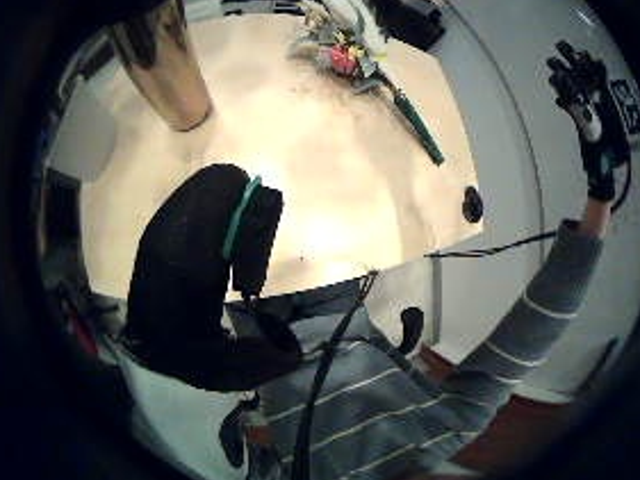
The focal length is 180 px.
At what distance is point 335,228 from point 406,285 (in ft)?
3.718

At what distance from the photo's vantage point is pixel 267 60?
0.256 m

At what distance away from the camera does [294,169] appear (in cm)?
30.4

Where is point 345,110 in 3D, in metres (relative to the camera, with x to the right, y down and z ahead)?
(0.046, -0.278, 0.312)

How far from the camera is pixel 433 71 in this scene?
0.356m

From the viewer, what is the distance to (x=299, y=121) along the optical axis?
294 millimetres

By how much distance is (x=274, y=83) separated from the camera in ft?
0.887

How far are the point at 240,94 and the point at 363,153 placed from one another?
0.293 metres

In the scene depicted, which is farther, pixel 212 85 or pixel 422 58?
pixel 422 58

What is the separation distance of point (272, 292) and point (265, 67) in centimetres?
47.2

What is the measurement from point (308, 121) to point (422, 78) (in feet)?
1.526

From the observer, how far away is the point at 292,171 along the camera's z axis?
30.4 centimetres

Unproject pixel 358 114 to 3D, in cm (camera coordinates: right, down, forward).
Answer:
(7.9, -27.5, 32.0)

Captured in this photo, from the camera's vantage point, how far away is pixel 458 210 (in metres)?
0.413

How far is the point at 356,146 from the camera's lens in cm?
32.6

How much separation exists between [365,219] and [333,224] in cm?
6.8

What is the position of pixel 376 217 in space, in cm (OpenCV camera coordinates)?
(11.7, -4.5, 35.1)

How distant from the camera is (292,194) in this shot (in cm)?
30.8

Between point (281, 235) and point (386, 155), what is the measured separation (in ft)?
0.918
